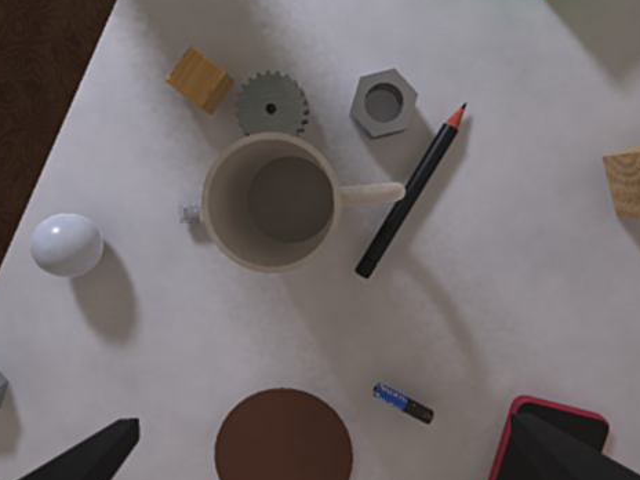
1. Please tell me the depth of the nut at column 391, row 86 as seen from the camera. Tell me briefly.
Looks like 285 mm.
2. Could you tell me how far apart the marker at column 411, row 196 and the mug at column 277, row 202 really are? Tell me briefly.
91 mm
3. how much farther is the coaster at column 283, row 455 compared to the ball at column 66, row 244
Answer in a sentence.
The coaster at column 283, row 455 is farther by 49 mm.
